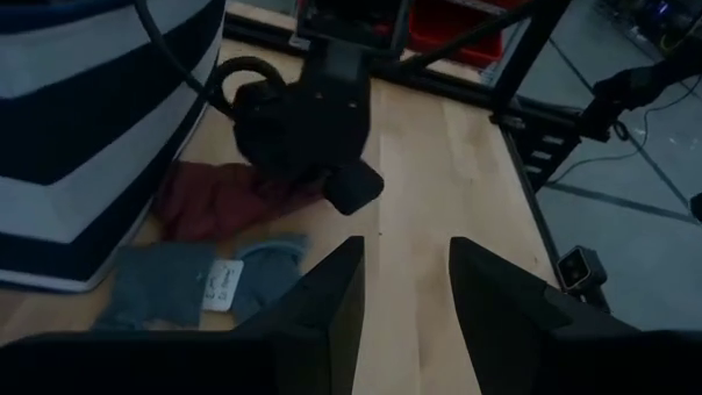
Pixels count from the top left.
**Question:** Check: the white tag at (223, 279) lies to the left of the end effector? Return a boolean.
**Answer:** True

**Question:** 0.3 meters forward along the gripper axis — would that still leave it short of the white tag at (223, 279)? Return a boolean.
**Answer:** False

